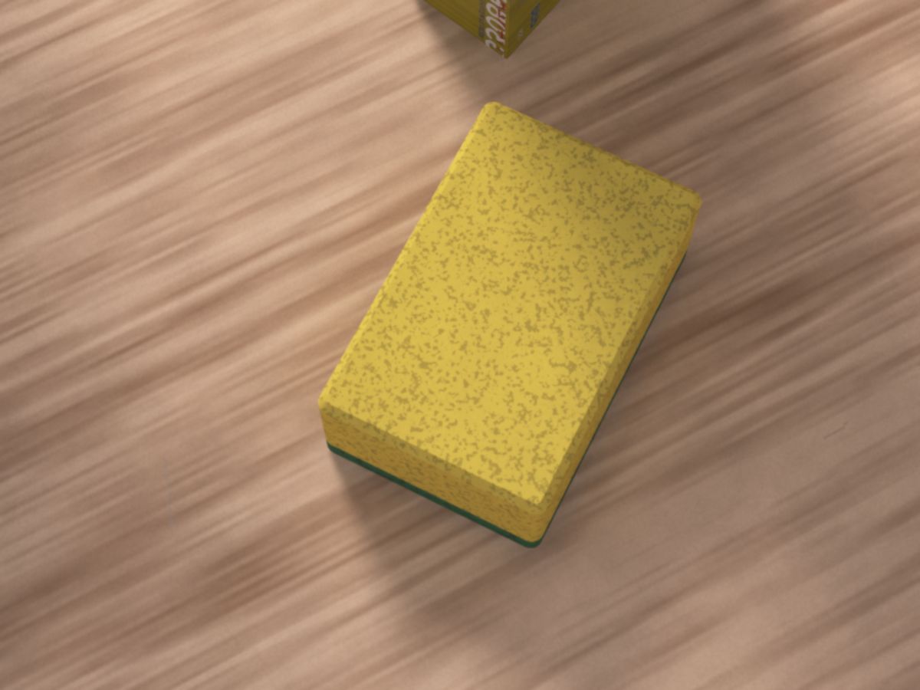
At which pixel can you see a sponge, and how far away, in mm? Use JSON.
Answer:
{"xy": [508, 323], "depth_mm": 457}

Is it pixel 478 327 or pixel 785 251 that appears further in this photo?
pixel 785 251

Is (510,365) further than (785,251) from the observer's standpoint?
No

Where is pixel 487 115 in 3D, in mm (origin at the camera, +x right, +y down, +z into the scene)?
(7, -60, 478)

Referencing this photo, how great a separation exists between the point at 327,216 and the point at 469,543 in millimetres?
102

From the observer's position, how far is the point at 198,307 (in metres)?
0.498

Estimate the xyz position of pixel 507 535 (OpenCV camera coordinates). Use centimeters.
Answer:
(1.2, 4.9, 47.1)

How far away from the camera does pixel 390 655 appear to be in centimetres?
46.4

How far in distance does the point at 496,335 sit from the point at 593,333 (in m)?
0.024

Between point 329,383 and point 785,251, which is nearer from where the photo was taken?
point 329,383

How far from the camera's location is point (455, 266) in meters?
0.463

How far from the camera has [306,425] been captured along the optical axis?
19.12 inches

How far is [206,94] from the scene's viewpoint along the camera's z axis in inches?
20.51

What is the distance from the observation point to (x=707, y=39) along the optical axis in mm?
528

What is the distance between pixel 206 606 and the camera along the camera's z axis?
0.468 meters

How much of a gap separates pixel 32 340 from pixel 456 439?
0.127m

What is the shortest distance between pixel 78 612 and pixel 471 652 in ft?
0.333

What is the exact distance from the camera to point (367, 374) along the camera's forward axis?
452 mm
